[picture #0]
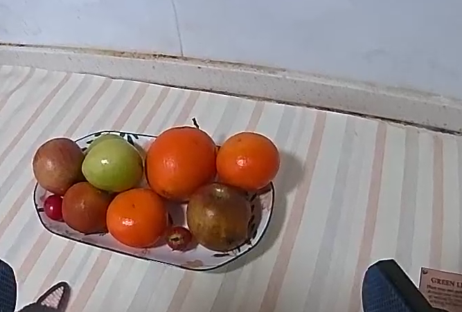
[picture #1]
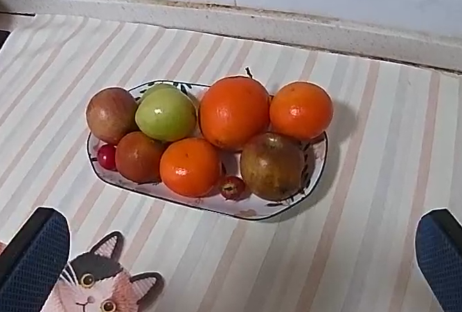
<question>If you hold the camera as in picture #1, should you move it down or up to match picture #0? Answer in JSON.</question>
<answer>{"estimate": "up"}</answer>
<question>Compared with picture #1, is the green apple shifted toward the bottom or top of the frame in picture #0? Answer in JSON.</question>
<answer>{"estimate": "bottom"}</answer>
